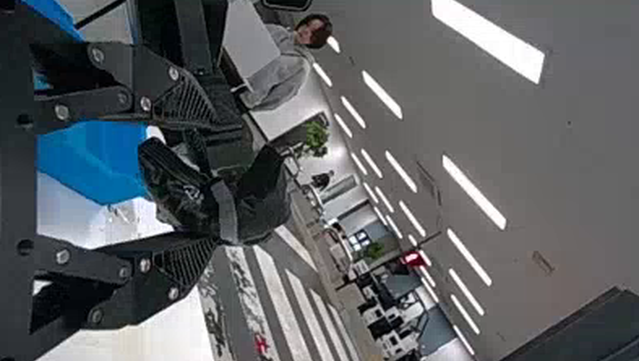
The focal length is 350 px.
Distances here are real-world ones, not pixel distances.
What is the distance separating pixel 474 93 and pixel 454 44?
507 millimetres

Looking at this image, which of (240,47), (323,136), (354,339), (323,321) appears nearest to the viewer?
(240,47)

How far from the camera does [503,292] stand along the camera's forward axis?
5.567m

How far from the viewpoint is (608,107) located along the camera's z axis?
82.13 inches

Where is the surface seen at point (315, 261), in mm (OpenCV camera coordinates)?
(-79, 1684, 7293)

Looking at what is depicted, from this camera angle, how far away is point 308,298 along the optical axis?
16.378ft

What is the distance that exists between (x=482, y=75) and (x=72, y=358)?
3476mm

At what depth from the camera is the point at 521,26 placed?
2.435 m

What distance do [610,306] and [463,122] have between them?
2.857 metres

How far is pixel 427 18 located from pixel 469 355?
30.160 ft

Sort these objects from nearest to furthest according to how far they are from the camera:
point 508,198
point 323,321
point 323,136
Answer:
point 508,198 < point 323,321 < point 323,136

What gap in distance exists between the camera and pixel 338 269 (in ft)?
25.274

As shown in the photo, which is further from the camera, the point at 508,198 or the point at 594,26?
the point at 508,198

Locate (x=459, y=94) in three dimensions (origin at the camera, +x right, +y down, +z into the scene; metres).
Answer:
(1.489, -0.912, 3.686)

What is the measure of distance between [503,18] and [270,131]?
6482 millimetres

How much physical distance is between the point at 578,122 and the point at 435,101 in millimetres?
2012

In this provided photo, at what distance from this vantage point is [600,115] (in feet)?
7.109

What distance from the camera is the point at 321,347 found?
4.208 m

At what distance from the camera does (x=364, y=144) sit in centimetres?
795.4

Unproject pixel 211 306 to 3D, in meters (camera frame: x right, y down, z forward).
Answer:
(-0.707, 0.833, 2.323)

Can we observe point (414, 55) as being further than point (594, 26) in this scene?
Yes

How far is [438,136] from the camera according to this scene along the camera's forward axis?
4748 millimetres

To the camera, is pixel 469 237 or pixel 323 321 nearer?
pixel 323 321
